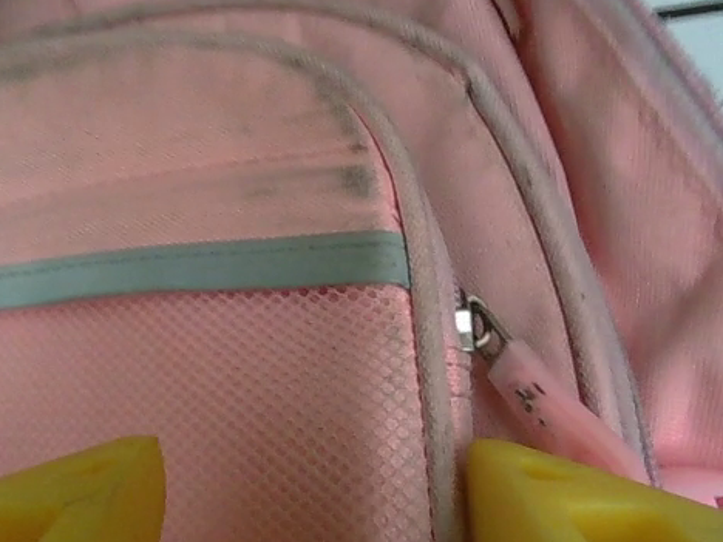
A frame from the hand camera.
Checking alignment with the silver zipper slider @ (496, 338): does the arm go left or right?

right

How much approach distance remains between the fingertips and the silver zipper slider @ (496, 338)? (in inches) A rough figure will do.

1

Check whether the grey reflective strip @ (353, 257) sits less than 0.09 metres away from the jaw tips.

yes

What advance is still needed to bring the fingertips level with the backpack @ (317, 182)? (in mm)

36

